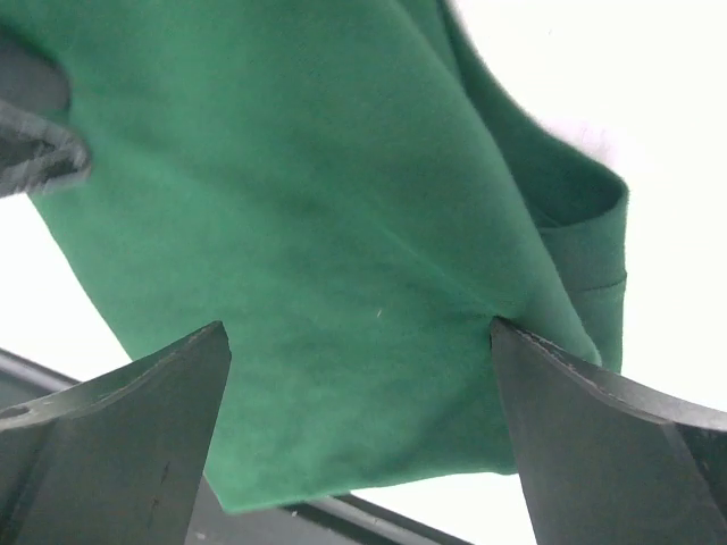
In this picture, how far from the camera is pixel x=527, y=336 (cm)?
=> 12.3 cm.
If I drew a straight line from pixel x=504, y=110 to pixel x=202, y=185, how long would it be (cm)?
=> About 12.3 cm, straight-line.
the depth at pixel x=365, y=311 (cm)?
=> About 17.9 cm.
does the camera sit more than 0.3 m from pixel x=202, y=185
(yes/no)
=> No.
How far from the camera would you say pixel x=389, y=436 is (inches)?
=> It's 7.6 in away.
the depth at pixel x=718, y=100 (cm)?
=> Around 14.0 cm.
